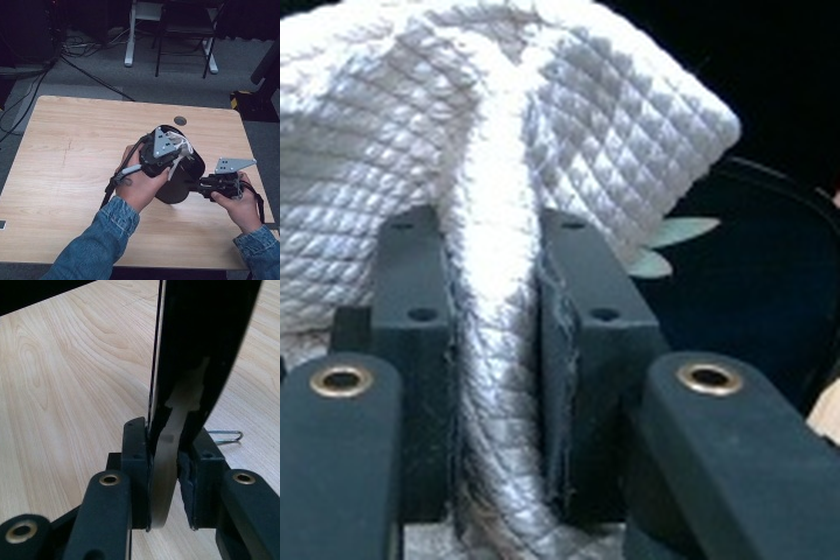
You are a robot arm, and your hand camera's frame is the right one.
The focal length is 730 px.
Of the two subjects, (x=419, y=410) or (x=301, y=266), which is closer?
(x=419, y=410)

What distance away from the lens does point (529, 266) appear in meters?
0.101

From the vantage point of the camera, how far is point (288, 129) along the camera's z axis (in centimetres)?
9.8

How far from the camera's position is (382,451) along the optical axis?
6.3 centimetres

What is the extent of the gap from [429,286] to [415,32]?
0.041 metres

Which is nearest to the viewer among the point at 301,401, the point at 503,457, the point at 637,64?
the point at 301,401

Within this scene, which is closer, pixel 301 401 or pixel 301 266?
pixel 301 401

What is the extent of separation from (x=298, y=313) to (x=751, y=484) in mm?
75

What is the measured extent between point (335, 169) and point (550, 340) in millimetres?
42

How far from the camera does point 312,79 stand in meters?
0.100

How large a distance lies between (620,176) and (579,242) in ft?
0.082

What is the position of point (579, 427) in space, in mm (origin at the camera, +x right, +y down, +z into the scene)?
(2, 17, 86)

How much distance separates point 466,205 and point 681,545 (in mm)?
53

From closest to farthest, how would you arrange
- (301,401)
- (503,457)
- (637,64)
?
1. (301,401)
2. (503,457)
3. (637,64)

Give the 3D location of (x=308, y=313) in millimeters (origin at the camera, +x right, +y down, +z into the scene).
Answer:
(-40, 5, 112)

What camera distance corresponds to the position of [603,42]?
0.112 meters

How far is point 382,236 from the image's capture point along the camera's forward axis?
0.334 feet

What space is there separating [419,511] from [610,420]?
0.025m

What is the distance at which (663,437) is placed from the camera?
74 millimetres

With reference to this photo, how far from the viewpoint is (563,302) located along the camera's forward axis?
0.089 meters

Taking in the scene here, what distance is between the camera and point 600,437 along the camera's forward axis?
0.285 feet

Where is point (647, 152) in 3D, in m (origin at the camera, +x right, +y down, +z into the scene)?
(0.013, -0.020, 0.121)

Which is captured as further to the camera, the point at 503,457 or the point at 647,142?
the point at 647,142
